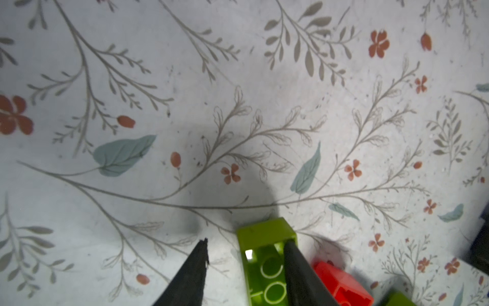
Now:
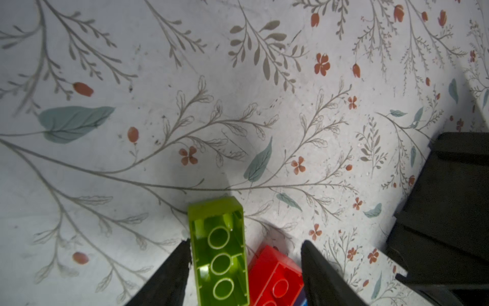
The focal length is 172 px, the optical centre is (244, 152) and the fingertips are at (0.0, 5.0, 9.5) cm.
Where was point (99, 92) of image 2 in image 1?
[141, 122]
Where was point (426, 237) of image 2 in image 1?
out of view
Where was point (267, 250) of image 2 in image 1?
[323, 268]
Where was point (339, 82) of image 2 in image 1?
[403, 62]
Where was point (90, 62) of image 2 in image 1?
[129, 93]
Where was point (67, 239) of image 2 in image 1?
[129, 263]
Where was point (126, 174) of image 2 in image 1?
[173, 199]
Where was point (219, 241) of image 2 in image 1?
[272, 270]
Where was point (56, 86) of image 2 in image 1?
[103, 123]
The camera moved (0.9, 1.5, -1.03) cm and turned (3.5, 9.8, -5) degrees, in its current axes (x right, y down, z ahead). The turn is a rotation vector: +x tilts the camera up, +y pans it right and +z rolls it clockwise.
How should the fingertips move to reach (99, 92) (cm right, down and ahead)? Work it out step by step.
Match in image 1: (141, 122)
Lens distortion: small
With the camera's turn undone = (141, 122) rotated by (-3.5, -9.8, 5) degrees = (101, 118)
Shift in y = 118 - 92 = 26 px
Pixels from centre = 118 - 152 = -34 px
Depth = (focal length * move down - pixels from centre * move ahead) / shift = (172 * 1.5 - (-34) * (-1.03)) / 26 = (258 - 35.02) / 26 = 222.98 / 26 = 8.6 cm
Right of the camera ≈ -7.2 cm
Down from the camera ≈ -2.8 cm
From the fingertips = (right, down, depth) - fingertips = (-7.2, -2.8, 8.6) - (0.0, 5.0, 9.5) = (-7.2, -7.8, -0.9) cm
Between the fingers? no
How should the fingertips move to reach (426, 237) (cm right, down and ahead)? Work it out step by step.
Match in image 1: out of view, so can't triangulate
Depth by eye ≈ 16.5 cm
Right of the camera ≈ 17.6 cm
Down from the camera ≈ 7.6 cm
From the fingertips = (right, down, depth) - fingertips = (17.6, 7.6, 16.5) - (0.0, 5.0, 9.5) = (17.6, 2.6, 7.0) cm
Between the fingers? no
